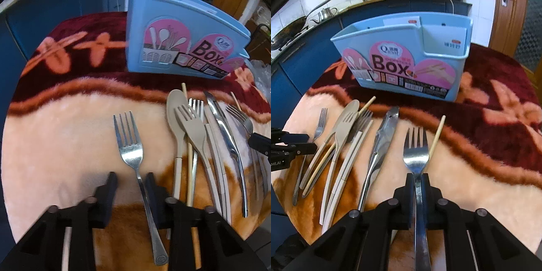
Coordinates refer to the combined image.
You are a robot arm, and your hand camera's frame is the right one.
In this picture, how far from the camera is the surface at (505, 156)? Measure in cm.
The surface at (505, 156) sits about 12 cm away.
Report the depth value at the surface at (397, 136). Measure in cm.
The surface at (397, 136) sits about 16 cm away.
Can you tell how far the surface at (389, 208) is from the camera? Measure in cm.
About 7 cm.
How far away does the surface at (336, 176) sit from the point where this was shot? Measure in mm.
It's roughly 142 mm from the lens.
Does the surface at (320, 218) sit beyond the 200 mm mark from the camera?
no
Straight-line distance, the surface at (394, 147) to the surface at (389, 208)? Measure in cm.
Roughly 9 cm in a straight line.
